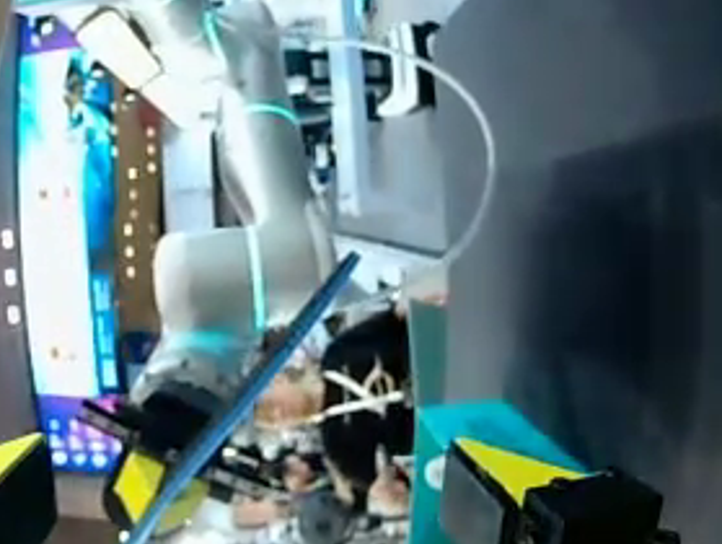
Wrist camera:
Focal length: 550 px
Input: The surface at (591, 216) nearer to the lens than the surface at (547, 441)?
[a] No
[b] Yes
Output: [b]
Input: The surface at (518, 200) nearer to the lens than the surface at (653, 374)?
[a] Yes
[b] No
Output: [b]
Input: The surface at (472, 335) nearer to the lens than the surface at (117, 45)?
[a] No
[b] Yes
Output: [b]
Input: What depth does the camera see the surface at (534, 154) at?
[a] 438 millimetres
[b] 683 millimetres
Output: [b]
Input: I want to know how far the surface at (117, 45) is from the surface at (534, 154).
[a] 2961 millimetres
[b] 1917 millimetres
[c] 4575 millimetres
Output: [c]
